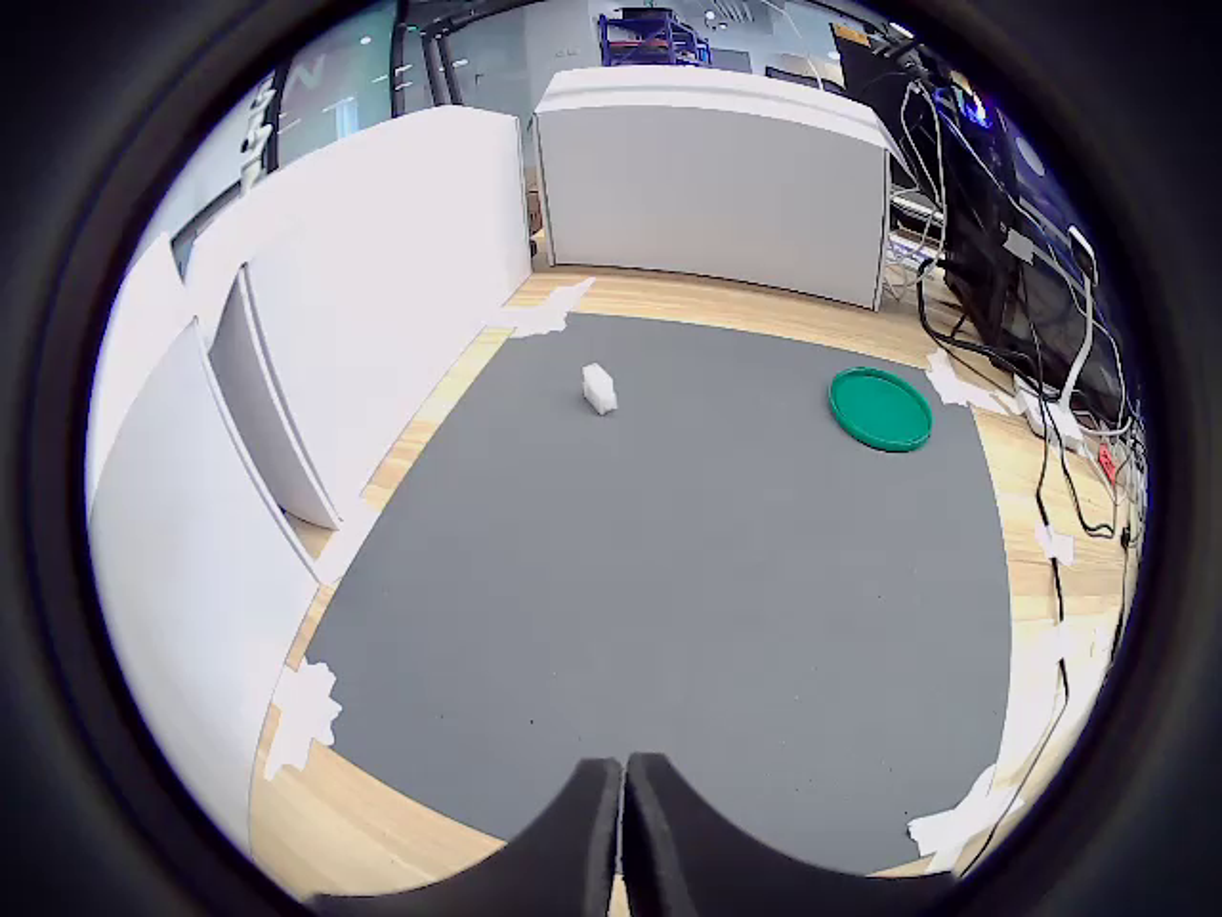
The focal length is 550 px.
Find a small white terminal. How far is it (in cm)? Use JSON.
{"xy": [600, 386], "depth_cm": 34.5}
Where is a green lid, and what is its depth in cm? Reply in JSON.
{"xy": [883, 411], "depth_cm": 33.5}
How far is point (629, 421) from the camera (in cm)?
34.7
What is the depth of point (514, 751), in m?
0.202
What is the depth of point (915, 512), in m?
0.274
